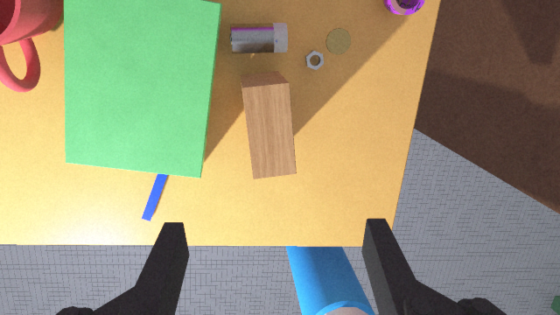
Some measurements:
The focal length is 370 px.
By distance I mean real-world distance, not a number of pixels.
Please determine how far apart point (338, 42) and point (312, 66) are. 3.4 cm
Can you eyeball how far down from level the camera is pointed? 69 degrees
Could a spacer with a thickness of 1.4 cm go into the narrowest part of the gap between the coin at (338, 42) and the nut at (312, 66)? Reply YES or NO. NO
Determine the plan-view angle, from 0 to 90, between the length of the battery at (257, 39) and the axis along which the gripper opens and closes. 1 degree
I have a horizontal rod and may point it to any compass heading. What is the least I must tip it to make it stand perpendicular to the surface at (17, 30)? 2 degrees
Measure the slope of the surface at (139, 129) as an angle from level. 0 degrees
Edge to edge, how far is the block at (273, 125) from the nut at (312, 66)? 2.8 cm
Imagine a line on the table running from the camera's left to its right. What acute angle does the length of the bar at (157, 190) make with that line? 66 degrees
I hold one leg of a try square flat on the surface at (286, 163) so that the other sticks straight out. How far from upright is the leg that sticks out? 0 degrees
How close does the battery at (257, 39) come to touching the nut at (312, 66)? 2.1 cm
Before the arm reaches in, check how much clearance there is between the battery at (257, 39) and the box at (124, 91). 0.9 cm
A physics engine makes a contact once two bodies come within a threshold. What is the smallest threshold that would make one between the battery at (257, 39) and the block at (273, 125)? 1.8 cm
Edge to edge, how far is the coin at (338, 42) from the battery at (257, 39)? 4.0 cm
